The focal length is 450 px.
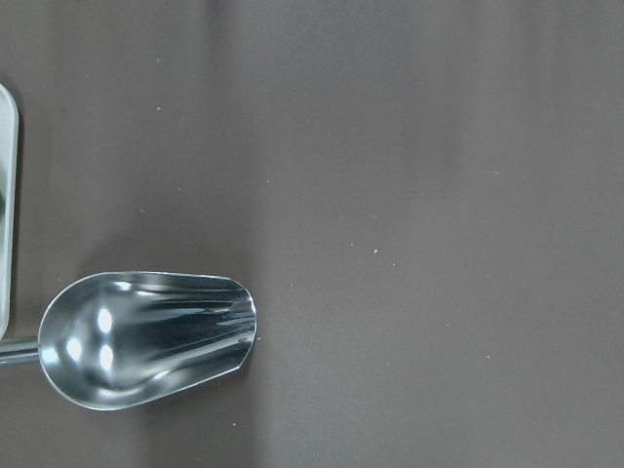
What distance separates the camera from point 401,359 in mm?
352

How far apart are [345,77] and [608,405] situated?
12.89 inches

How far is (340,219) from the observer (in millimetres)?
350

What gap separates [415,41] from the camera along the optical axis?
13.59 inches

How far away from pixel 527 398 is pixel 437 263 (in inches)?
5.01

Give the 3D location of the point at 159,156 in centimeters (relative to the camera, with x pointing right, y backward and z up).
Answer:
(-12.0, -35.1, 5.9)

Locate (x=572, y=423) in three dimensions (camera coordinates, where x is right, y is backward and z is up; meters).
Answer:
(0.203, -0.352, -0.150)

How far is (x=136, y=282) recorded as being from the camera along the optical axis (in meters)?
0.323

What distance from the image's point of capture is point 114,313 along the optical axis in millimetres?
326

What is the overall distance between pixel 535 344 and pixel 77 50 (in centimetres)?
42.4

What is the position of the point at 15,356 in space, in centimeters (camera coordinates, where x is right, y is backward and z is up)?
(-20.7, -31.1, -8.6)

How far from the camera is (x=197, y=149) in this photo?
350mm

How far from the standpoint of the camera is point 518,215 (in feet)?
1.140

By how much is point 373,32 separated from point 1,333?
372 mm

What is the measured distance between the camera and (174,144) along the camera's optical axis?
35.1 cm

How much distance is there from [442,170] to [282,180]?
12.4 centimetres

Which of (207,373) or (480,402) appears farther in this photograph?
(480,402)

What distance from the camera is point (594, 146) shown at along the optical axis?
0.345 m

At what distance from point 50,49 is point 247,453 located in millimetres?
353

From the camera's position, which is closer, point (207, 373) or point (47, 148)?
point (207, 373)
